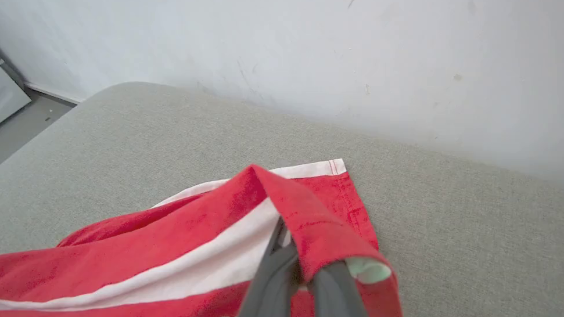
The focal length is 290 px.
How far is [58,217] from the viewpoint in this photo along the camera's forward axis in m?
0.374

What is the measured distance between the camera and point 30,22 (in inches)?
39.38

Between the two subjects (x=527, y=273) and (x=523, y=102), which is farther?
(x=523, y=102)

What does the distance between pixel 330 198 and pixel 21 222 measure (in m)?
0.409

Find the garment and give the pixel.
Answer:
[109,290]

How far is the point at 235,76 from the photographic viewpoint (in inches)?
24.52

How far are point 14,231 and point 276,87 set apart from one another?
456 millimetres

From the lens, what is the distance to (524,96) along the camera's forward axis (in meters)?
0.341

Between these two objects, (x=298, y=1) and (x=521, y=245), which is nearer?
(x=521, y=245)

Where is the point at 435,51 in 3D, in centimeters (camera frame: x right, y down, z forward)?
(20.1, -14.1, 36.6)

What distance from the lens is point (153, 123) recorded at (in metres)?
0.494

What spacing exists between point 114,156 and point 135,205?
0.423 ft

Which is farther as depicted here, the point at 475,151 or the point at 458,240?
the point at 475,151

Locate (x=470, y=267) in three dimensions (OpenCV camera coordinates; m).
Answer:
(0.165, 0.096, 0.234)

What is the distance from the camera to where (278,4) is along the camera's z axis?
44.8cm

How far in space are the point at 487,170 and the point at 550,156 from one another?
0.155m

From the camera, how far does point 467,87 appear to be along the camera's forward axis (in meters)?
0.374

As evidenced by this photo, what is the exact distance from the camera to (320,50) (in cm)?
46.4
